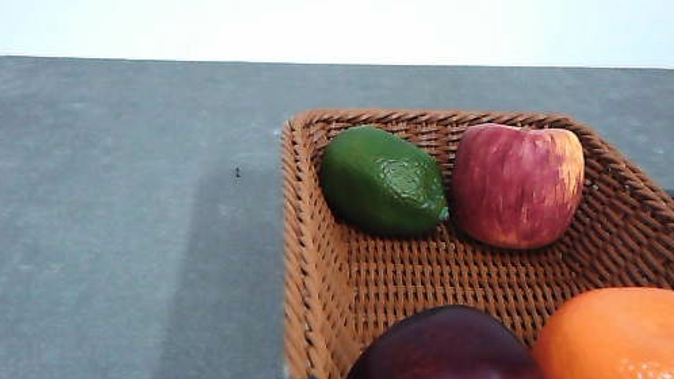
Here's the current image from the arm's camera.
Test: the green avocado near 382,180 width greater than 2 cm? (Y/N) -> Y
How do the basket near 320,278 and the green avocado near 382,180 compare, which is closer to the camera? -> The basket, I think.
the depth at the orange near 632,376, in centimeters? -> The depth is 20 cm.
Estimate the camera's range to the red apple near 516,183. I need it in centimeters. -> Its depth is about 33 cm.
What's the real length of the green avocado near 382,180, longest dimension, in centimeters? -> I'd guess 8 cm.
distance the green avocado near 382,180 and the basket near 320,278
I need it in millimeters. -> That's roughly 111 mm.
